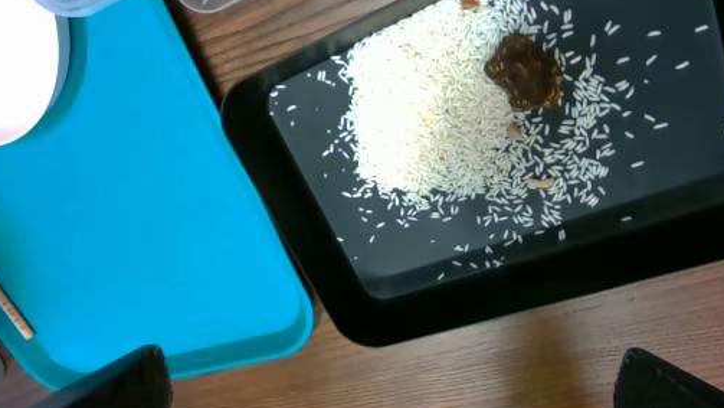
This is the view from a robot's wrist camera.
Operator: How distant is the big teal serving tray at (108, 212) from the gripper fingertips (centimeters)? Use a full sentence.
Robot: Measured at the fingertips, my distance to the big teal serving tray at (108, 212) is 33.4cm.
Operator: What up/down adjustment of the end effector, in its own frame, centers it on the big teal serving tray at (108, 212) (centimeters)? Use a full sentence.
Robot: The gripper's vertical error to the big teal serving tray at (108, 212), expressed in its own frame, is 8.2cm down.
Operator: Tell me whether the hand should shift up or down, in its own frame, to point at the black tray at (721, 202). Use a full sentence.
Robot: In the end effector's frame, pointing straight at the black tray at (721, 202) requires the gripper to move down.
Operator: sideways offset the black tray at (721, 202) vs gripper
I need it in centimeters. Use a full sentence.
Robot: Measured sideways from the fingers, the position of the black tray at (721, 202) is 19.1cm to the right.
